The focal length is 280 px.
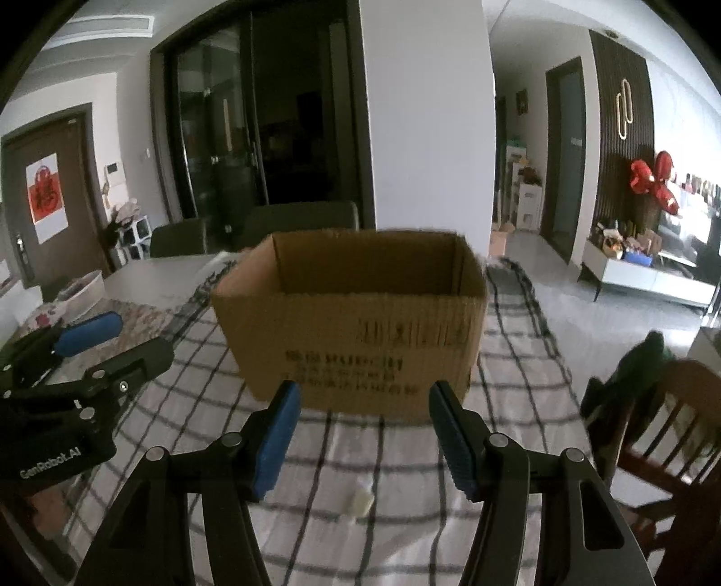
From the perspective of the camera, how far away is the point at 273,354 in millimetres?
238

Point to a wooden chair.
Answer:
(675, 432)

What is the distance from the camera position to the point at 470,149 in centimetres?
105.8

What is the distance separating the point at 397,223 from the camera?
4.402 feet

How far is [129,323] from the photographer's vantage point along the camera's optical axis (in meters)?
0.468

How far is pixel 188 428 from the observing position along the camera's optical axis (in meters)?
0.261

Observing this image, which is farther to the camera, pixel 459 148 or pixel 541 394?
pixel 459 148

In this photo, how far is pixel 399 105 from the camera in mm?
1005

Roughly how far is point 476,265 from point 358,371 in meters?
0.134

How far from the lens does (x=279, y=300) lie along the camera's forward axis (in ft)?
0.659

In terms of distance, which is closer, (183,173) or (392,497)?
(392,497)

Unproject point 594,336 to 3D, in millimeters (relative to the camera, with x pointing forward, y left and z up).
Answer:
(1320, -1459, -165)

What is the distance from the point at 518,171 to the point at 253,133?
3.113 m

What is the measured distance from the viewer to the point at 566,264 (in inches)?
84.57

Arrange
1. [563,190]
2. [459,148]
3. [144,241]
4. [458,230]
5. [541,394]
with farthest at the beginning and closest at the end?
[563,190] > [144,241] > [458,230] > [459,148] > [541,394]

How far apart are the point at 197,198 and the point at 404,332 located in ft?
6.659

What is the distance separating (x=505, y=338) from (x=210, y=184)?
1.938 meters

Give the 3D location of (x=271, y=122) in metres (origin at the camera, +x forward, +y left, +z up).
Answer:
(1.277, 0.542, 1.087)
